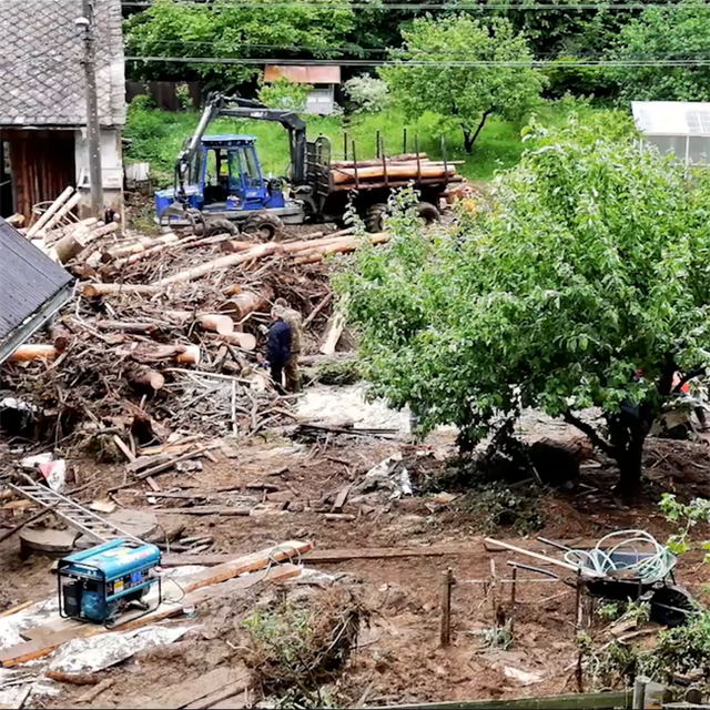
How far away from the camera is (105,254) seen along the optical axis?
20688 millimetres

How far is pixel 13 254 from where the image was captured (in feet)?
38.3

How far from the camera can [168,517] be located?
41.5 feet

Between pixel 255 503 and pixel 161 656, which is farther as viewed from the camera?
pixel 255 503

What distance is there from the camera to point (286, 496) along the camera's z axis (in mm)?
13445

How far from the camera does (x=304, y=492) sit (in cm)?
1363

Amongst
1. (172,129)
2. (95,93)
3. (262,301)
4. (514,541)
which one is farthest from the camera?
(172,129)

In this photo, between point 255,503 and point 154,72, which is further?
point 154,72

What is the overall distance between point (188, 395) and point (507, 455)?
5.09 m

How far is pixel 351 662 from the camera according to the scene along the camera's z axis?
8.52m

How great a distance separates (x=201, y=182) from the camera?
86.0 ft

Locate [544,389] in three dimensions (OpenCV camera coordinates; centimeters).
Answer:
(196, 36, 1174)

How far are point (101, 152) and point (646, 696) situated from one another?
23.0m

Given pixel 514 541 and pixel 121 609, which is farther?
pixel 514 541

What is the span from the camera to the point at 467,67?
35.0 meters

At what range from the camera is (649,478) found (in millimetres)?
13570

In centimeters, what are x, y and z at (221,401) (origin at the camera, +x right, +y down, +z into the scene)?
(-192, 66, 1623)

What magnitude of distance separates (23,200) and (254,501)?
57.3 feet

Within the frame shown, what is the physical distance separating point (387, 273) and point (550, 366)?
2316 millimetres

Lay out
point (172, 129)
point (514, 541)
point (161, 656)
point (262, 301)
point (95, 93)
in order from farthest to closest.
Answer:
point (172, 129), point (95, 93), point (262, 301), point (514, 541), point (161, 656)

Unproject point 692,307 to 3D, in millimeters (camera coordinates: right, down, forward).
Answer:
(3434, -479, 11516)

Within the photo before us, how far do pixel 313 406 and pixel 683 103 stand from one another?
18.2 meters

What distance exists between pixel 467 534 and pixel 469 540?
23 centimetres
